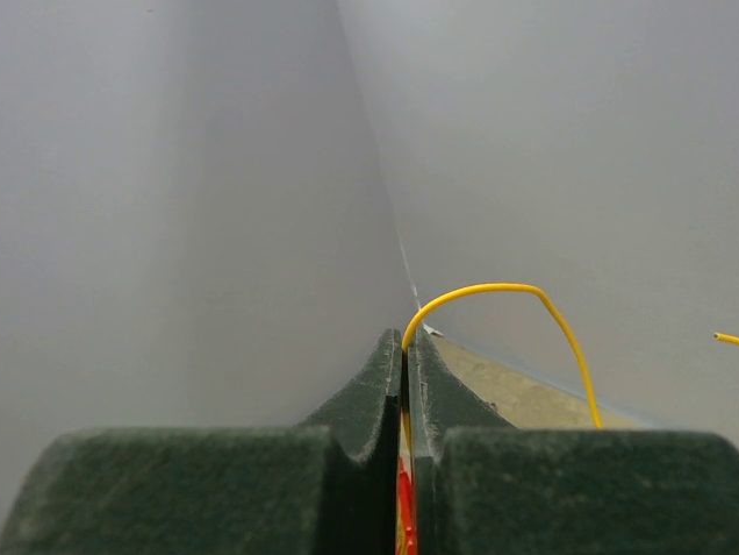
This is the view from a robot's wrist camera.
The camera is separated from pixel (2, 379) by 69.5 centimetres.
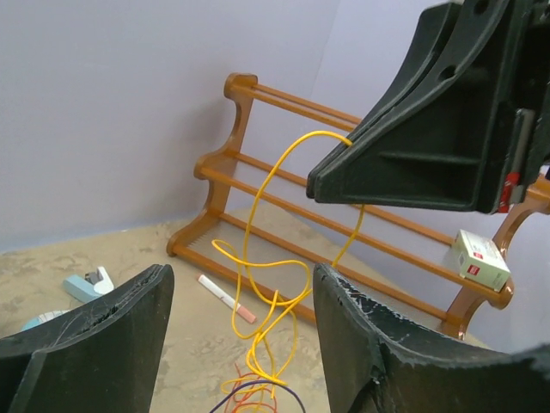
The camera is separated from pixel (216, 362) by 46.4 centimetres.
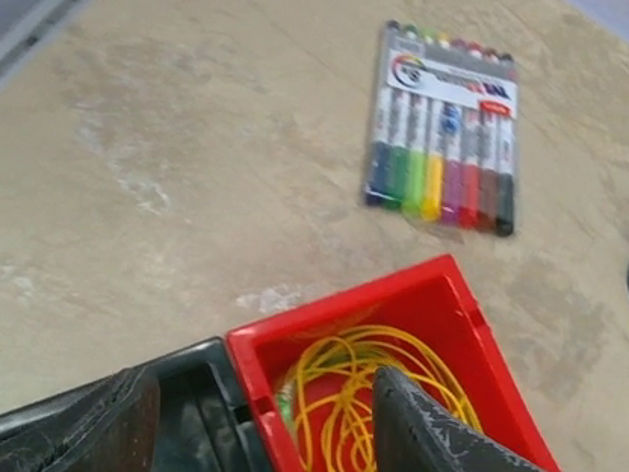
The camera is separated from pixel (570, 135) by 47.1 centimetres.
